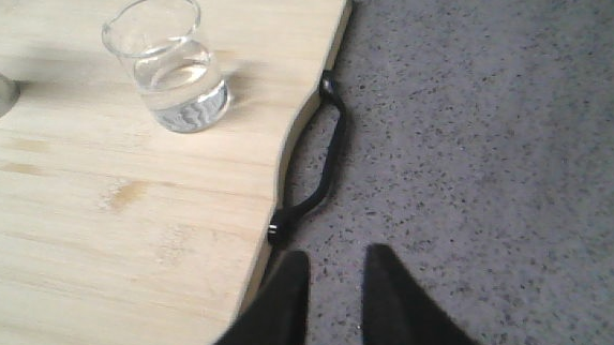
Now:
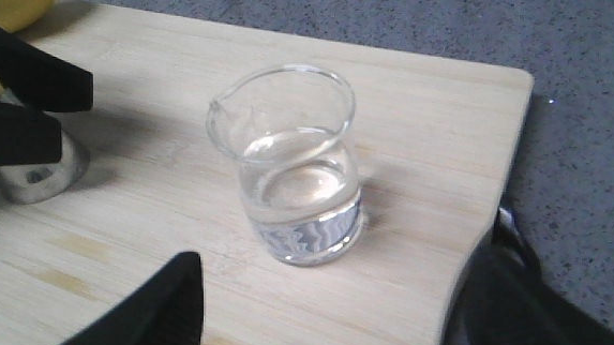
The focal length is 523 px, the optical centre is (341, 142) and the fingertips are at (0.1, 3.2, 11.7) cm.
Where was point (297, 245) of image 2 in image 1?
[184, 118]
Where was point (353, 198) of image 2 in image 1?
[219, 84]
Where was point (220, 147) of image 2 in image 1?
[114, 54]
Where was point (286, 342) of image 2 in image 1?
[183, 176]
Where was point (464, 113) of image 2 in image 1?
[299, 19]
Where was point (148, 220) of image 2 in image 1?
[75, 122]
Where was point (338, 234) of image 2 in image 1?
[212, 108]
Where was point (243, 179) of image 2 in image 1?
[140, 78]
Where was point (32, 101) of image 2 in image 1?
out of view
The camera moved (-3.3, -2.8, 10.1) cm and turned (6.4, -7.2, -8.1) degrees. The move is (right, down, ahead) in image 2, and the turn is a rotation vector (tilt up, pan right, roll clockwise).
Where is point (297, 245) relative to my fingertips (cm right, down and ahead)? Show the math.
Match in image 1: (184, 118)
Lens distortion: small
With the camera's turn undone = (184, 118) rotated by (-6.4, 7.2, 8.1) degrees = (254, 160)
Shift in y = 160 - 245 = -85 px
Pixels from centre = 160 - 142 = 18 px
Depth = (focal length * move down - pixels from centre * move ahead) / shift = (523 * (-2.8) - 18 * 10.1) / (-85) = (-1464.4 - 181.8) / (-85) = -1646.2 / (-85) = 19.4 cm
Right of the camera = (x - centre x) * depth / focal length = (297 - 341) * 19.4 / 523 = -1.6 cm
Down from the camera = (y - centre y) * depth / focal length = (245 - 142) * 19.4 / 523 = 3.8 cm
From the fingertips = (right, down, depth) - fingertips = (-1.6, 3.8, 19.4) - (0.1, 3.2, 11.7) = (-1.7, 0.6, 7.7) cm
Would the fingertips close on that exact spot? no
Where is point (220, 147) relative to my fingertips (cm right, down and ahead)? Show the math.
Match in image 1: (114, 54)
Lens distortion: small
With the camera's turn undone = (114, 54) rotated by (-6.4, 7.2, 8.1) degrees = (201, 91)
Shift in y = 91 - 147 = -56 px
Pixels from centre = 91 - 142 = -51 px
Depth = (focal length * move down - pixels from centre * move ahead) / shift = (523 * (-2.8) - (-51) * 10.1) / (-56) = (-1464.4 - (-515.1)) / (-56) = -949.3 / (-56) = 17.0 cm
Right of the camera = (x - centre x) * depth / focal length = (220 - 341) * 17.0 / 523 = -3.9 cm
Down from the camera = (y - centre y) * depth / focal length = (147 - 142) * 17.0 / 523 = 0.2 cm
From the fingertips = (right, down, depth) - fingertips = (-3.9, 0.2, 17.0) - (0.1, 3.2, 11.7) = (-4.0, -3.0, 5.3) cm
Would the fingertips close on that exact spot? no
